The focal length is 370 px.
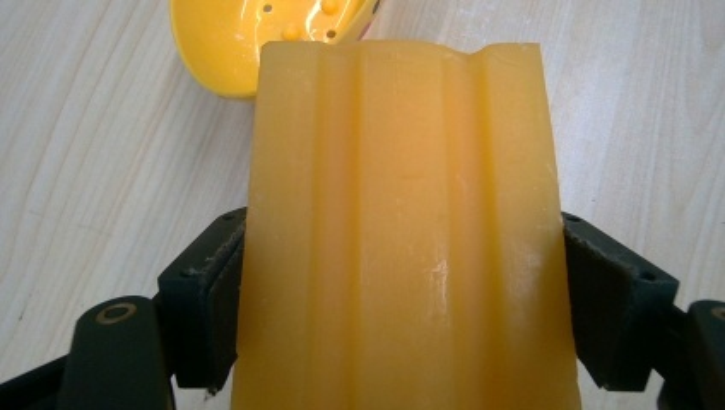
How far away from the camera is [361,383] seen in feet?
0.233

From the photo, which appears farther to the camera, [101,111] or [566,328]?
[101,111]

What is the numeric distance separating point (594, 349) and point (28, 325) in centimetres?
22.6

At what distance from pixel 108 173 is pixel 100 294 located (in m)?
0.058

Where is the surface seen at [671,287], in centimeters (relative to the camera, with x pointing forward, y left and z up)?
(6.4, -5.3, -1.4)

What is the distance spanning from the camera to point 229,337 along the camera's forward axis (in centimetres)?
7.3

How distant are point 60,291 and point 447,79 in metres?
0.197

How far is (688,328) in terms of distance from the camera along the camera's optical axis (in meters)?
0.062

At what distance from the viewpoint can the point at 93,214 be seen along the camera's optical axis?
7.02 inches

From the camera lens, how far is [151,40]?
0.192 meters

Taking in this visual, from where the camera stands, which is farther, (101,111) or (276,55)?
(101,111)

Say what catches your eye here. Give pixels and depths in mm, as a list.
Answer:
- block (402, 238): 76 mm

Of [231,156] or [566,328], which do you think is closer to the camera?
[566,328]

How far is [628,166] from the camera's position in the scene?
174 mm

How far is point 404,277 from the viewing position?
0.075 m

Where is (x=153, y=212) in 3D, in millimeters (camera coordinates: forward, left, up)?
(178, 101, -4)

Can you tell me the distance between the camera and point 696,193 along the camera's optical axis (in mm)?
171
